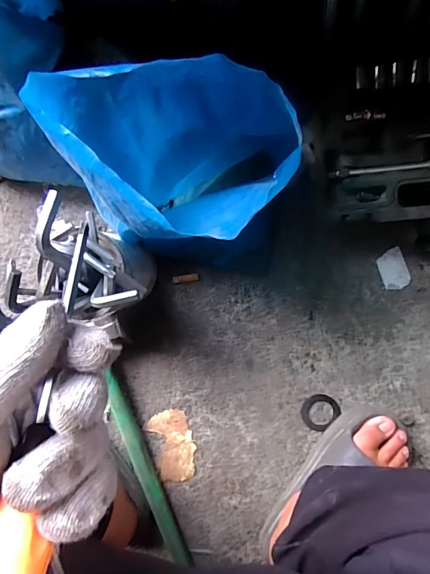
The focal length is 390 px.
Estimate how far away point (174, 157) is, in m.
0.37
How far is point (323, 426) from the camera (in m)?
0.56
